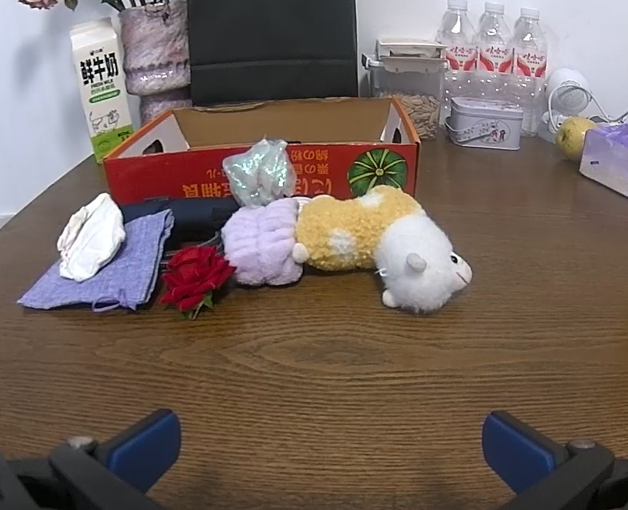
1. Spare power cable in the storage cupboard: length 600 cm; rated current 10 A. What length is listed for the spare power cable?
600 cm
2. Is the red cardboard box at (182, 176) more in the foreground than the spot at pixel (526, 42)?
Yes
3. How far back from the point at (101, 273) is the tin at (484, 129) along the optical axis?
280mm
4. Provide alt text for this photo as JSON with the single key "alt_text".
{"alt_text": "A plush toy, a red flower and folded cloths lie in front of an open cardboard box, with bottles and a milk carton behind."}
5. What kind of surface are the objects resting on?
They are resting on a brown tabletop with a wood-grain look.
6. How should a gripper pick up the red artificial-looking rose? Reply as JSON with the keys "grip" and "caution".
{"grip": "close gently around the base of the bloom", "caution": "avoid crushing or pulling off the petals"}
